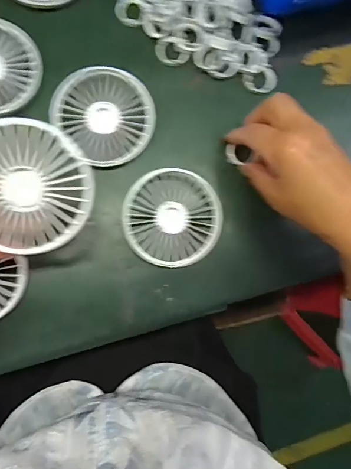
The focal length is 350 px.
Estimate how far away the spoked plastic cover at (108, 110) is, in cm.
31.3
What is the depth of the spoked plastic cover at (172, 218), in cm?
32.0
